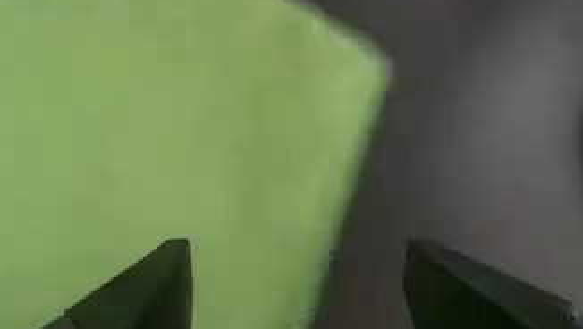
Operator: How far back from the lens is the spot at pixel column 521, row 167, in m? Roughly is fine.
Robot: 0.20 m.
Operator: Need depth of the spot at pixel column 194, row 185 from the camera. (Unit: m) Roughly is fine.
Robot: 0.14 m.
Operator: Which one's further back, the spot at pixel column 428, row 111 or the spot at pixel column 220, row 54?
Robot: The spot at pixel column 428, row 111.
Operator: Estimate the real-world distance between the spot at pixel column 363, row 88 and the spot at pixel column 521, row 167. (Unit: m) Roughly is fine.
Robot: 0.06 m.
Operator: i need the depth for the spot at pixel column 333, row 263
(Unit: m) Roughly is fine.
Robot: 0.16 m.
Operator: So how far away from us is the spot at pixel column 47, row 220 in this picture, in m? Roughly is fine.
Robot: 0.12 m.
Operator: Estimate how far from the lens the spot at pixel column 363, row 88 is. (Unit: m) Roughly is fine.
Robot: 0.18 m.
